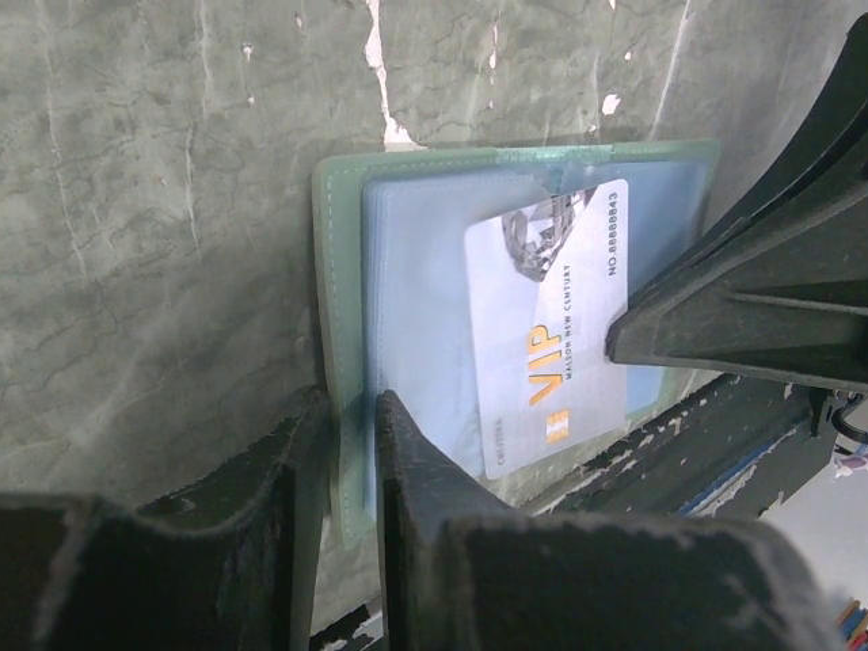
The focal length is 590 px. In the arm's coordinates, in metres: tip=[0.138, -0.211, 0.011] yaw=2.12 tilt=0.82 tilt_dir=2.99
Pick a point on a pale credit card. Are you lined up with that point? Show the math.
Pale credit card: pixel (547, 251)
Spot straight below the gripper: (346, 394)
Gap right in the image ≈ 0.060 m
Gap up in the image ≈ 0.033 m
Image right, in the arm's axes = (cos(yaw), sin(yaw)) = (cos(2.12), sin(2.12)) = (-0.522, 0.853)
Image up, in the arm's axes = (-sin(yaw), cos(yaw)) = (-0.853, -0.522)
Move = gap right × image right + gap up × image up = 0.060 × (-0.522, 0.853) + 0.033 × (-0.853, -0.522) = (-0.059, 0.034) m
Target = tip + move = (0.138, -0.211) + (-0.059, 0.034) = (0.079, -0.177) m
Distance to move = √((-0.059)² + 0.034²) = 0.068 m
Lined up (within 0.02 m)? 0.068 ≥ 0.02, so no
